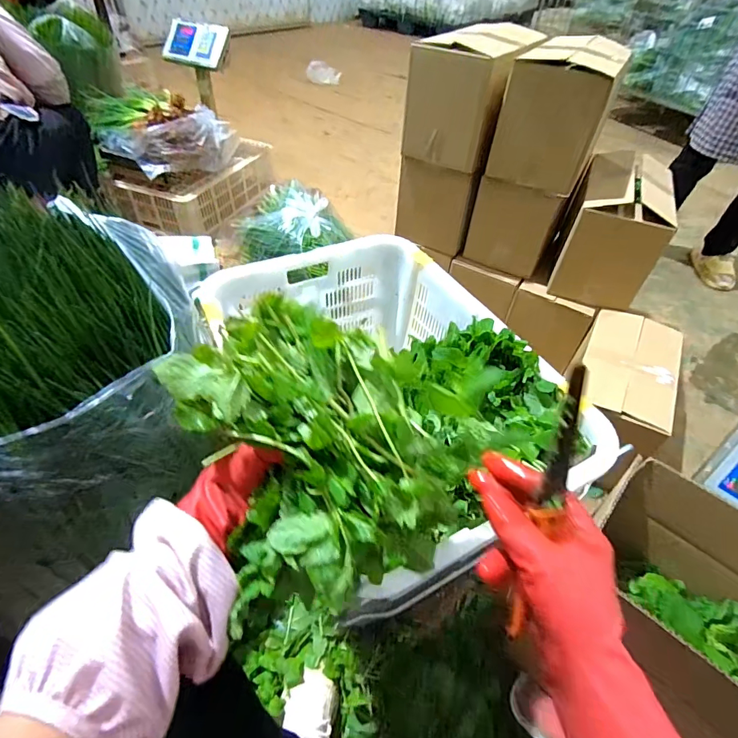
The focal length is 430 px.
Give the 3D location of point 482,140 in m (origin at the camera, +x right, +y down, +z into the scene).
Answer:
(0.240, -0.484, 0.912)

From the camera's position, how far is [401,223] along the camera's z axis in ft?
3.702

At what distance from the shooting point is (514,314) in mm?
1084

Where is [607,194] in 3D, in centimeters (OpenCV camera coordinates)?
(52.3, -38.4, 94.6)

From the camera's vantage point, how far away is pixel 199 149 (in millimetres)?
1347

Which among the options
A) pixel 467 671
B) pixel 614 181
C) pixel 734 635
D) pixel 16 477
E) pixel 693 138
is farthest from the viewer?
pixel 693 138

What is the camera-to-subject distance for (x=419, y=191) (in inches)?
41.50

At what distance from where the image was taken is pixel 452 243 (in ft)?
3.585

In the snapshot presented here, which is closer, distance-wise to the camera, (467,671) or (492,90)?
(467,671)

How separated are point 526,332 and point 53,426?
3.196ft

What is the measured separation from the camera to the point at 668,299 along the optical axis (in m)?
1.314

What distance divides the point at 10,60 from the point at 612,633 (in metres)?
1.647

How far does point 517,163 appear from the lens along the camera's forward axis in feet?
3.000

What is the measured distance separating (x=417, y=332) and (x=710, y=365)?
2.748 ft

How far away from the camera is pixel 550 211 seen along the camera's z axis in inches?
36.84

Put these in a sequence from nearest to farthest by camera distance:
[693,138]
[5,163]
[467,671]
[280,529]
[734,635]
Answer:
[280,529], [734,635], [467,671], [5,163], [693,138]

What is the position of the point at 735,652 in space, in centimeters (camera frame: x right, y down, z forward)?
(43.7, 33.8, 51.4)

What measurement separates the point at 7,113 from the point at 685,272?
6.351 ft

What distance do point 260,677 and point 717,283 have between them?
161.4 cm

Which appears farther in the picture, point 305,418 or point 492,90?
point 492,90

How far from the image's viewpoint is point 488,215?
1013mm

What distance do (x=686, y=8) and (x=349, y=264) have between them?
7.060 feet
